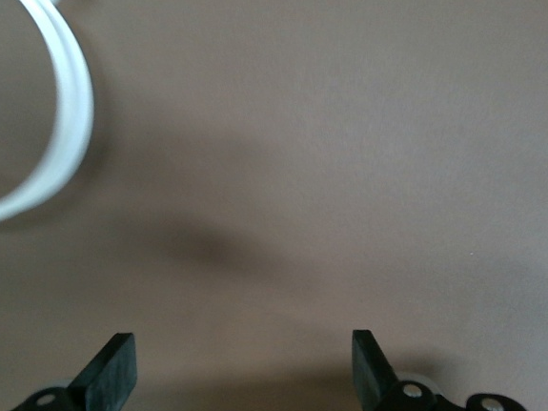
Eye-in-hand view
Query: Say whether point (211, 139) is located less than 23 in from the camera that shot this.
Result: Yes.
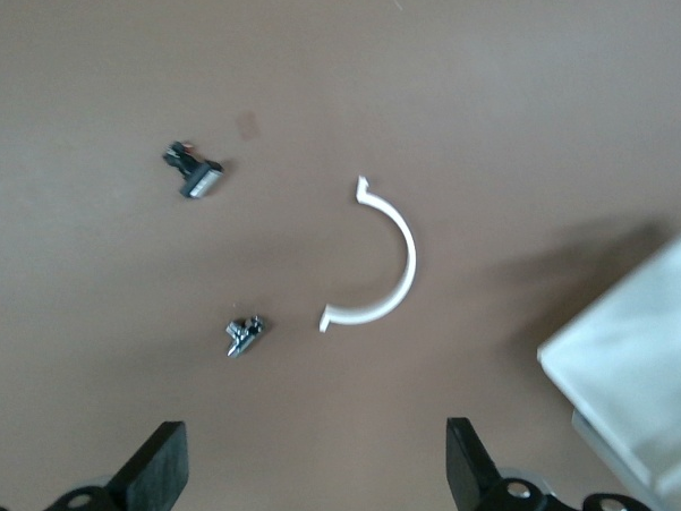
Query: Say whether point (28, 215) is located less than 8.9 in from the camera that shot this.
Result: No.
